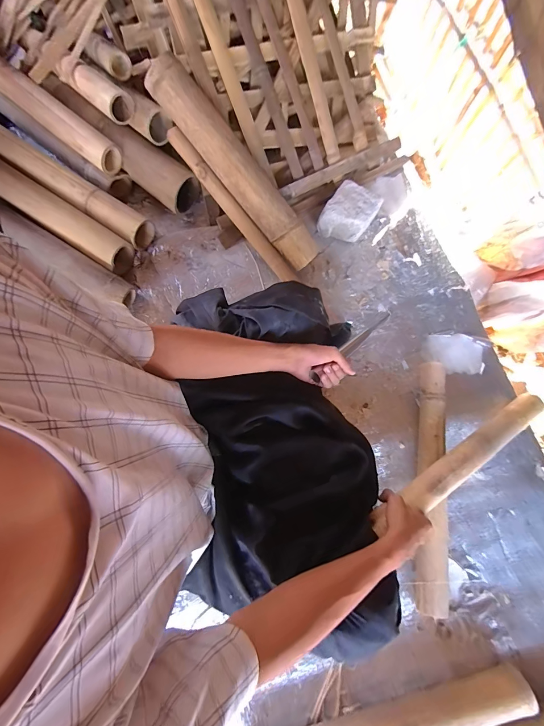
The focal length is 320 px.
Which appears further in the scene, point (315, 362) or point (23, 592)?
point (315, 362)

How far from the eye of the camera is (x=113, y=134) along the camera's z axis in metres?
0.778

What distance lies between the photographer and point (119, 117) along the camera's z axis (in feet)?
2.400

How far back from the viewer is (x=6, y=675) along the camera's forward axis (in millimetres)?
139

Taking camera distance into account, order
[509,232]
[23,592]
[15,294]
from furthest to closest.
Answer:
1. [509,232]
2. [15,294]
3. [23,592]

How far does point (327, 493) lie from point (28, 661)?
46.2 centimetres

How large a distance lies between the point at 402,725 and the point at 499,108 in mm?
1962

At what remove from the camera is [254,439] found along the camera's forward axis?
22.79 inches

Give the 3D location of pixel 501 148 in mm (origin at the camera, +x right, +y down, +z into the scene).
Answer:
(931, -881, 1415)

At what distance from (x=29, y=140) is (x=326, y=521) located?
3.810 feet

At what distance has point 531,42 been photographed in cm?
109.9

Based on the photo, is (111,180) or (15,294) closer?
(15,294)

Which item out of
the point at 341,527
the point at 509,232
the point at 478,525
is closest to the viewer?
the point at 341,527

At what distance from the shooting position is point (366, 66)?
87.2cm

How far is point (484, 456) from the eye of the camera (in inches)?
26.97

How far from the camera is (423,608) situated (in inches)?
25.89

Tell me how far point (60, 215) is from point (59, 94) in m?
0.323

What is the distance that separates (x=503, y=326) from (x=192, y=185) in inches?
50.39

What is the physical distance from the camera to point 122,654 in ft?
0.691

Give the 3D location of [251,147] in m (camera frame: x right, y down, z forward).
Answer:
(-0.059, -0.551, 0.836)

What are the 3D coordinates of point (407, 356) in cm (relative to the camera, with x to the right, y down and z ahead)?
(33.4, -1.5, 83.2)

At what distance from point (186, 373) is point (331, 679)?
658mm

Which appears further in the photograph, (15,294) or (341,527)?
(341,527)
